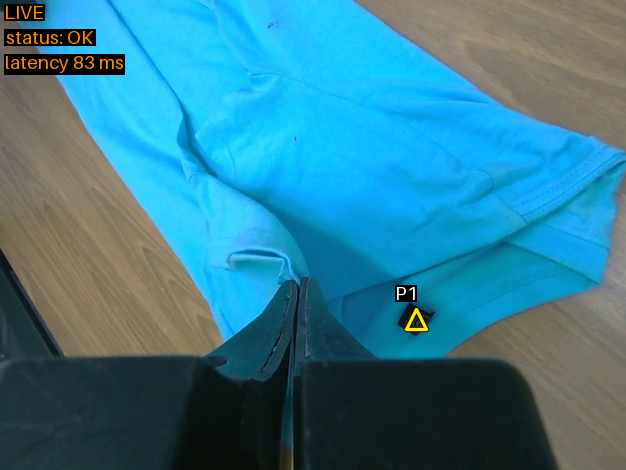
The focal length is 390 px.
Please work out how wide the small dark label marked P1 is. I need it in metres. 0.016 m
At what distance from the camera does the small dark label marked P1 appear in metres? 0.238 m
